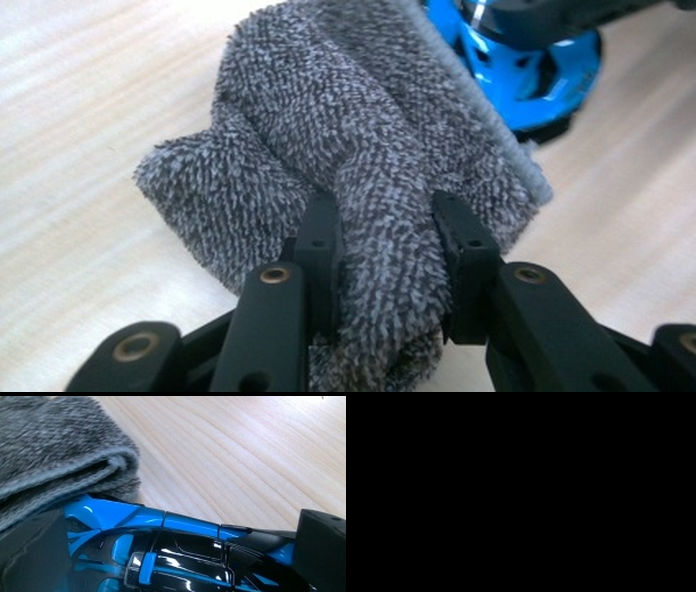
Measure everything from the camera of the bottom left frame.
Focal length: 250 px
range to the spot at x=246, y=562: 9 centimetres
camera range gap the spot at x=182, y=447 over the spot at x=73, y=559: 8 centimetres
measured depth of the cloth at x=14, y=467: 11 centimetres
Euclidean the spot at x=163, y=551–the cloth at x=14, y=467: 8 centimetres
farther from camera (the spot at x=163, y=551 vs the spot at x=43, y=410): the spot at x=43, y=410
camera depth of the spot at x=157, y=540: 9 centimetres
